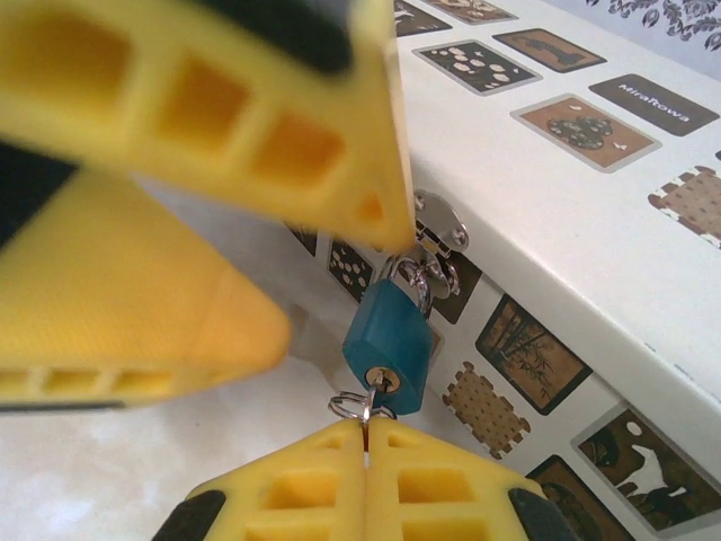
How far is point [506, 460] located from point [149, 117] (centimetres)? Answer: ~14.7 centimetres
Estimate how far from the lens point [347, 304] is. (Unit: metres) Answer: ~0.192 metres
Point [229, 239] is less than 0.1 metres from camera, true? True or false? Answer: False
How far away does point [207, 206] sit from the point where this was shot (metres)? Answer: ~0.219 metres
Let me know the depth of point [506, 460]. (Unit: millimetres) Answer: ~146 millimetres
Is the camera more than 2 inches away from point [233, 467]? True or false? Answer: True
